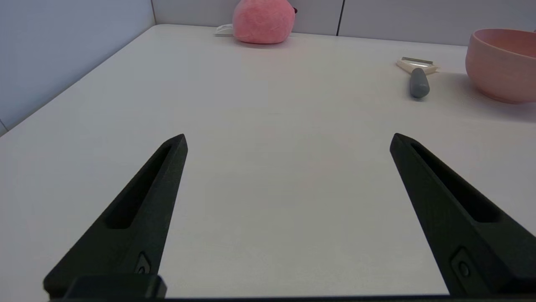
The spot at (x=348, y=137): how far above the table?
It's 0.0 cm up.
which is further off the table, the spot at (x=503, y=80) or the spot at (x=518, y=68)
The spot at (x=518, y=68) is higher.
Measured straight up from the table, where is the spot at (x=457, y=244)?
It's 11.3 cm up.
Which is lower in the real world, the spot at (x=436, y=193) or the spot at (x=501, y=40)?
It's the spot at (x=501, y=40).
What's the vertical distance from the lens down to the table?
It's 18.1 cm up.
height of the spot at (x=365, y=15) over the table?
It's 4.2 cm up.
